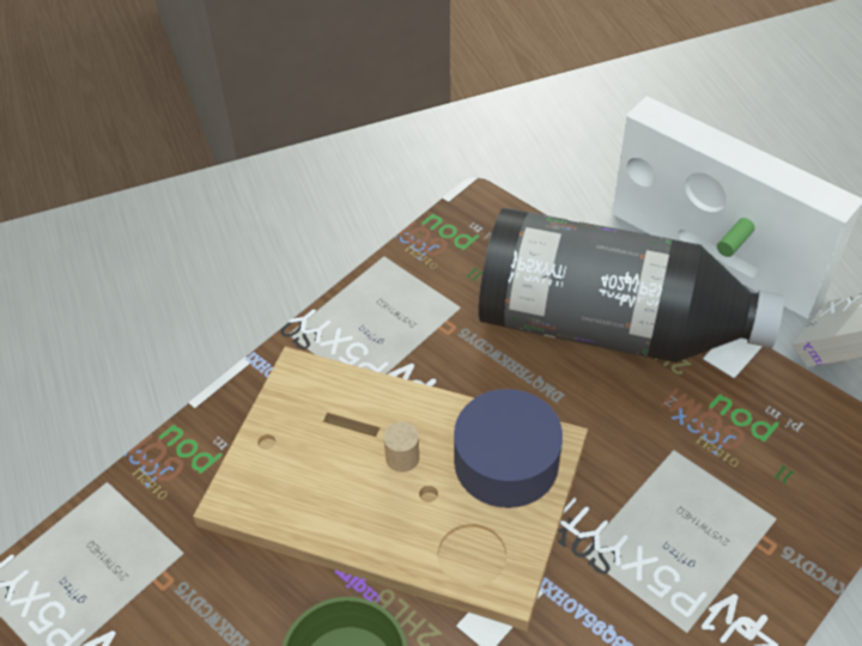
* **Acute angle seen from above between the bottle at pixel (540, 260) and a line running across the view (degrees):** 16
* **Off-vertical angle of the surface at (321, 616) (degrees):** 15
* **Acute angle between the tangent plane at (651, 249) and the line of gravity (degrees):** 82
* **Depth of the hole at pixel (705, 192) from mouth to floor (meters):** 0.004
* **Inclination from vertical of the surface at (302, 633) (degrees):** 15
